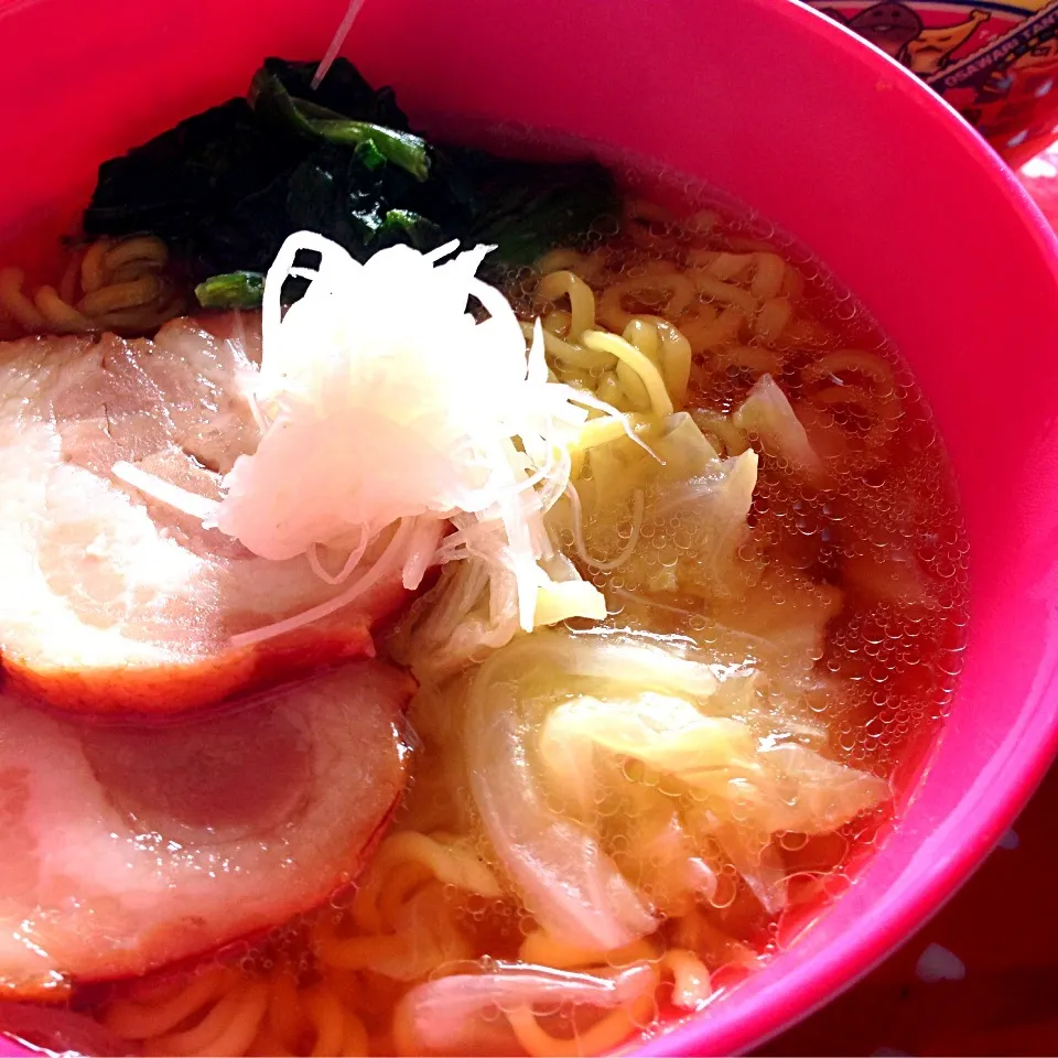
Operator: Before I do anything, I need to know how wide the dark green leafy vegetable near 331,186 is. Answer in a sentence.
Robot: Edge to edge, the dark green leafy vegetable near 331,186 spans 3.5 centimeters.
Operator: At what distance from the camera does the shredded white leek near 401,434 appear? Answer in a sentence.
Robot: The distance from the camera to the shredded white leek near 401,434 is 19.4 centimeters.
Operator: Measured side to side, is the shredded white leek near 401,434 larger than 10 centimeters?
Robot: No.
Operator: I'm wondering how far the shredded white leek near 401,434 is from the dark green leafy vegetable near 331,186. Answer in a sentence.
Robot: The dark green leafy vegetable near 331,186 and the shredded white leek near 401,434 are 5.5 centimeters apart.
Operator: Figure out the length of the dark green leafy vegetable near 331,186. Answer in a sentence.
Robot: The object referred to as the dark green leafy vegetable near 331,186 is roughly 7.7 centimeters long.
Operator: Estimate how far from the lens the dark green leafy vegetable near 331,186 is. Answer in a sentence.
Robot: The z-distance from the camera to the dark green leafy vegetable near 331,186 is 23.0 centimeters.
